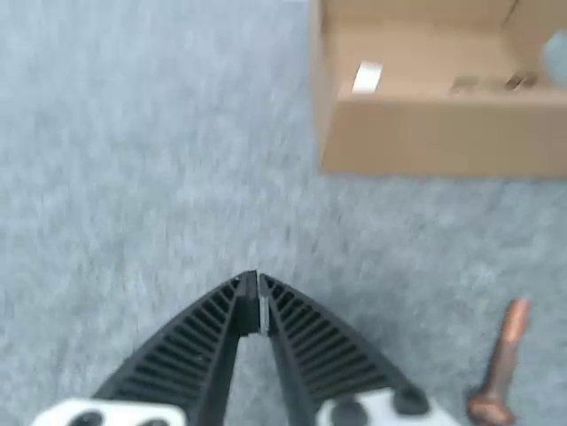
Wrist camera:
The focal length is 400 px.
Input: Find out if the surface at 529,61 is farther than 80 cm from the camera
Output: no
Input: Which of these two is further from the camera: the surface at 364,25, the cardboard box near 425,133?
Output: Looking at the surface at 364,25 and the cardboard box near 425,133, the one further back is the surface at 364,25.
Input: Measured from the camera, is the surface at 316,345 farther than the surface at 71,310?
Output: no
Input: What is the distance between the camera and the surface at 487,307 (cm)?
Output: The camera is separated from the surface at 487,307 by 22.7 cm.
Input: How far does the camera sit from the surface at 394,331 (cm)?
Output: The surface at 394,331 sits 21.7 cm from the camera.
